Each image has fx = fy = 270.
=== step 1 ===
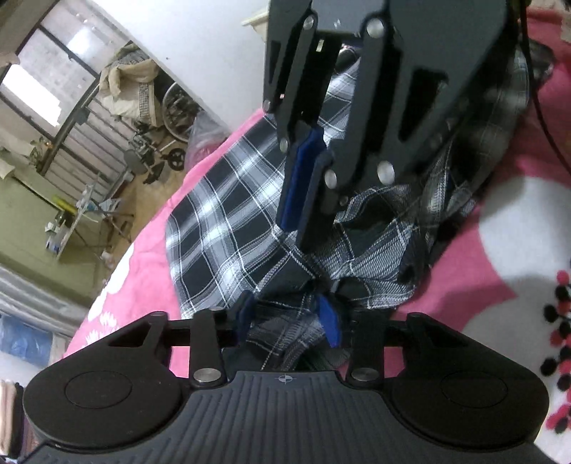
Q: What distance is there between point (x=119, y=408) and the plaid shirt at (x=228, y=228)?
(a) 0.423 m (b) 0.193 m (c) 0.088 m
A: b
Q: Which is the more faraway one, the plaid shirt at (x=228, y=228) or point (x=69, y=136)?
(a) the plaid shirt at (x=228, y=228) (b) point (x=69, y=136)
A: b
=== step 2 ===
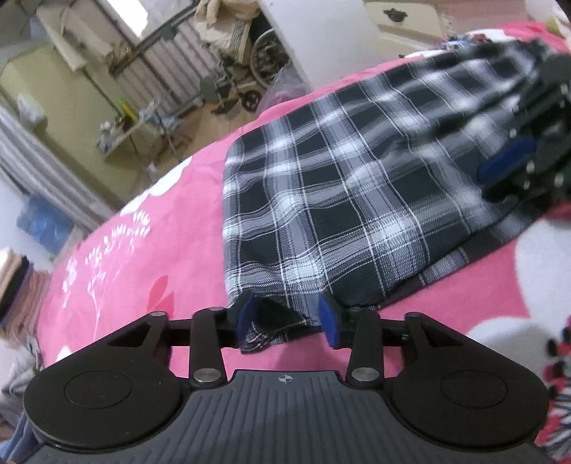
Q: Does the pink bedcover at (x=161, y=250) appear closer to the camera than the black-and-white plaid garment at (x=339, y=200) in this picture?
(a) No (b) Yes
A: a
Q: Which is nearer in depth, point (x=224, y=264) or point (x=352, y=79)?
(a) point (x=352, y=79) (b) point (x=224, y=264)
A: b
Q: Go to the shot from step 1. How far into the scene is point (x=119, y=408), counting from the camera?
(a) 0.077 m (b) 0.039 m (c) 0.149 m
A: b
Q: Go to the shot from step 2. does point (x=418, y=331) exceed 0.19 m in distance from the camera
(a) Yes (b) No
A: b
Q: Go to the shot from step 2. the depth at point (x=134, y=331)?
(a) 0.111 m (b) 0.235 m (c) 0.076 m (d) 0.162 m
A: c
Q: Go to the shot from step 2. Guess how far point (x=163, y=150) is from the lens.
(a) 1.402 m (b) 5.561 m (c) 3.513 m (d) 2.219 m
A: d
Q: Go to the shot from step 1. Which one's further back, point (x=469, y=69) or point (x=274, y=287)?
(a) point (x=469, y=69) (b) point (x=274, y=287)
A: b
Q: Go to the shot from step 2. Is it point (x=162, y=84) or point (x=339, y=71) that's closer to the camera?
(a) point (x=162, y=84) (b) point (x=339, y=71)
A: b
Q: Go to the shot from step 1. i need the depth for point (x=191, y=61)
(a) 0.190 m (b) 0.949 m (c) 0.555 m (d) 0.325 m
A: b
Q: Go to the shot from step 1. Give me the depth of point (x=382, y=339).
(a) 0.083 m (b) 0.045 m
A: a
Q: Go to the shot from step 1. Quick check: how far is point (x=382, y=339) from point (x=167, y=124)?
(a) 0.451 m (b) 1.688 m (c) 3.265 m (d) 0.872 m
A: b
